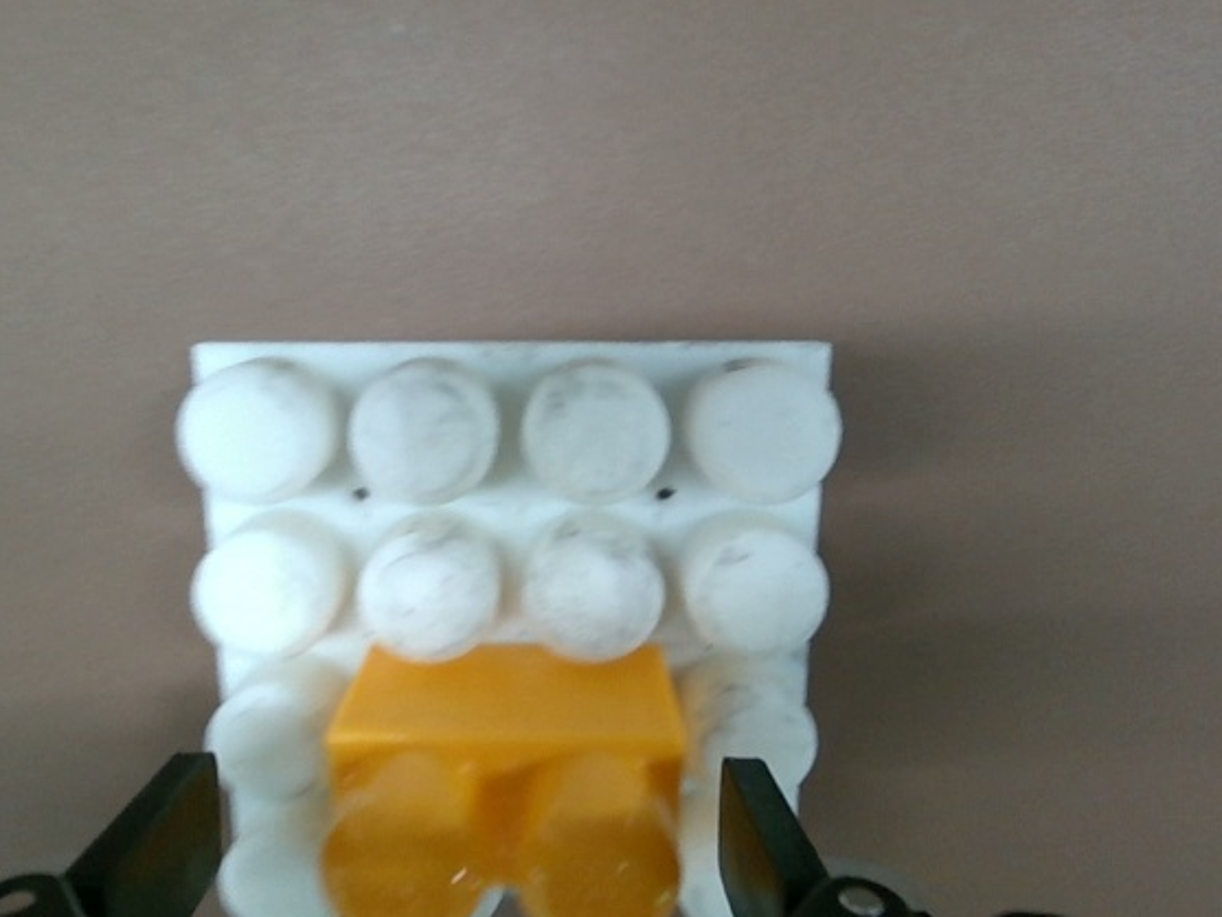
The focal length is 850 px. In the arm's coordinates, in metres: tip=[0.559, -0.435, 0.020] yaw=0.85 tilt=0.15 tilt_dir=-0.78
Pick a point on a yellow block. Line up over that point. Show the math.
Yellow block: at (516, 768)
Where the gripper would land: (473, 776)
Offset right in the picture ≈ 0.009 m
Offset up in the picture ≈ 0.014 m
Picture right, in the arm's axes = (cos(yaw), sin(yaw)) = (cos(0.85), sin(0.85)) = (0.660, 0.751)
Picture up, in the arm's axes = (-sin(yaw), cos(yaw)) = (-0.751, 0.660)
Move = offset right · picture right + offset up · picture up = 0.009 · (0.660, 0.751) + 0.014 · (-0.751, 0.660) = (-0.005, 0.016) m
New position = tip + move = (0.559, -0.435) + (-0.005, 0.016) = (0.554, -0.419) m
Distance to move = √((-0.005)² + 0.016²) = 0.017 m
Lined up already (within 0.02 m)? 0.017 < 0.02, so yes
